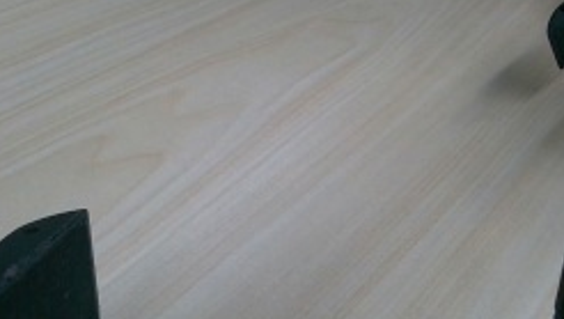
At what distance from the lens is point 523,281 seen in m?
0.158

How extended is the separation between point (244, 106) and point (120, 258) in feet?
0.269

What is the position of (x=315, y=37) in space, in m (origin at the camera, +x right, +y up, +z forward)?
(0.016, 0.058, 0.244)

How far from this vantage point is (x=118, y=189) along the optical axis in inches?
6.70

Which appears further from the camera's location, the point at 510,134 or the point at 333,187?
the point at 510,134

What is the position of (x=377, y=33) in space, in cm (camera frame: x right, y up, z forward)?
(4.7, 6.2, 25.1)

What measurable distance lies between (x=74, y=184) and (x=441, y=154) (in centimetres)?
13.6

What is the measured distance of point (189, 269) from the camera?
0.151 metres

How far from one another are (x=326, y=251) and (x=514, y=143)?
99 mm

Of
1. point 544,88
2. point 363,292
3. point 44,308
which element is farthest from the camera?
point 544,88

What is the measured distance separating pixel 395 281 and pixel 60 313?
106mm

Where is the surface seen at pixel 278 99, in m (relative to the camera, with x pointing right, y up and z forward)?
(-0.001, 0.024, 0.210)

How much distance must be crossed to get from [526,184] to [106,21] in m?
0.196

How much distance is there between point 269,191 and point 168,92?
6.5 cm

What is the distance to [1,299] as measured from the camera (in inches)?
2.46

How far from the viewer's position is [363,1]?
272 millimetres

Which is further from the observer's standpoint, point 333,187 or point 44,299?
point 333,187

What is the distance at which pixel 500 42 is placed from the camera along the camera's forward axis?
0.256 meters

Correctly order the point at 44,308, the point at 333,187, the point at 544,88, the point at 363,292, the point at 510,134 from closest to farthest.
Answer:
the point at 44,308
the point at 363,292
the point at 333,187
the point at 510,134
the point at 544,88

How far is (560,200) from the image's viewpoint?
0.605ft

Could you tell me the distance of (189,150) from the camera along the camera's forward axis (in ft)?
0.609

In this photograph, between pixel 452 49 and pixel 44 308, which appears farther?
pixel 452 49

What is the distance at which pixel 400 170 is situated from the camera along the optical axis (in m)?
0.188
